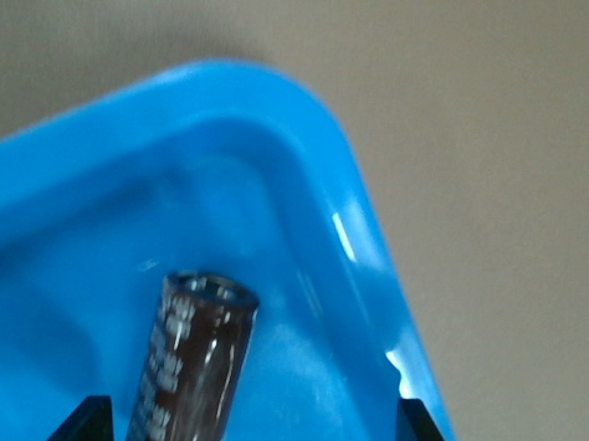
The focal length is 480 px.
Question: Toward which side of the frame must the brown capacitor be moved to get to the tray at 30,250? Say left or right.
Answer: Left.

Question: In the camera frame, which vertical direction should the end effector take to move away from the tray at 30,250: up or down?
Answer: Down.

